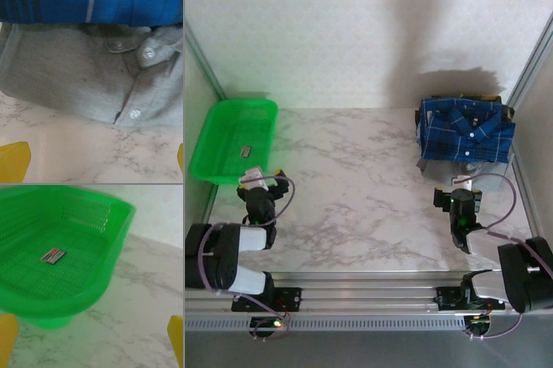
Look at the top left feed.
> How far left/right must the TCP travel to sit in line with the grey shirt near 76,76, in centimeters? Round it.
3 cm to the left
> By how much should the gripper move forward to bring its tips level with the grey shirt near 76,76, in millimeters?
approximately 71 mm
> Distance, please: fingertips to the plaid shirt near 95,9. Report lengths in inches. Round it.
approximately 4 in
